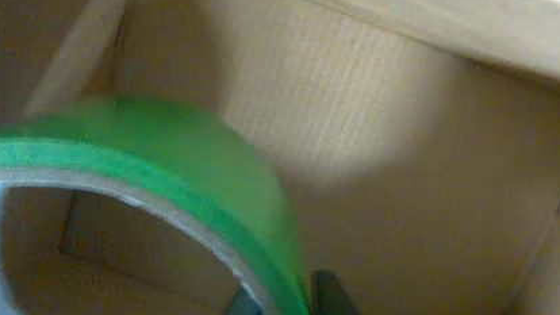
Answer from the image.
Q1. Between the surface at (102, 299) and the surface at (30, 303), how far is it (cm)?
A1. 2.5

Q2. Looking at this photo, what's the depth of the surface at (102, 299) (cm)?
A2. 17.0

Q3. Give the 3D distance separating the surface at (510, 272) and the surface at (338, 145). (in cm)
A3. 9.0

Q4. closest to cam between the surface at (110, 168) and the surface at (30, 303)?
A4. surface at (110, 168)

